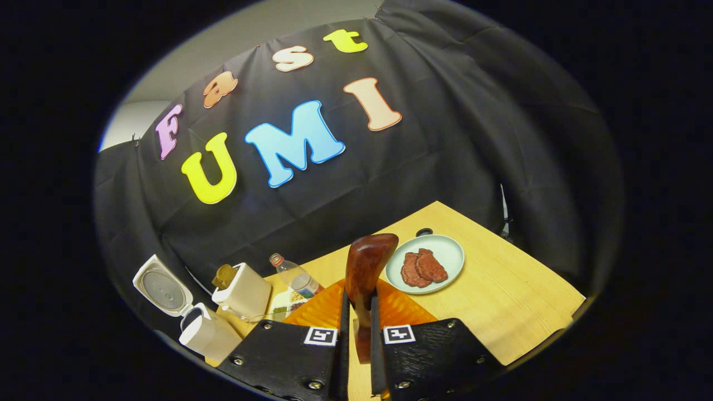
The distance from the camera to the point at (259, 217) is 0.695 m.
In camera coordinates, the point at (447, 152) has a depth of 0.672 m.
The depth of the point at (399, 185) is 0.743 m.
The difference in camera distance, the point at (320, 182) minus the point at (288, 300), is 0.236 m.
